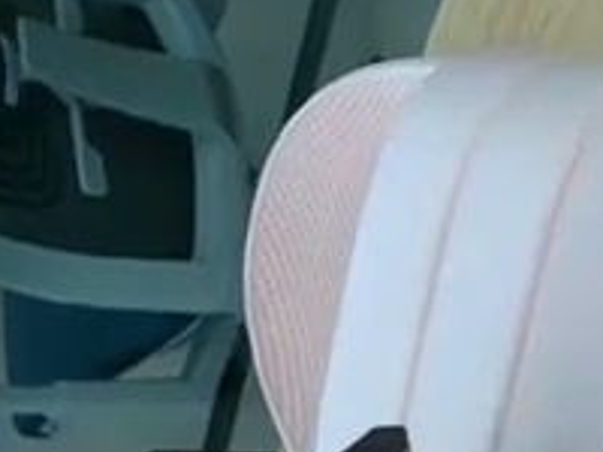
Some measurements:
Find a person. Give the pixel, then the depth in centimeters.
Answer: There isn't a person in this view.
Tell me which of the spot at pixel (125, 103) and the strap at pixel (526, 293) is more distant from the lens. Tell me briefly.
Answer: The spot at pixel (125, 103), by depth.
is the camera less than 100 centimetres away from the spot at pixel (131, 447)
Reply YES or NO.
Answer: NO
what is distance of the spot at pixel (354, 13) to the camera
Answer in a sentence.
Answer: The depth is 186.5 centimetres.
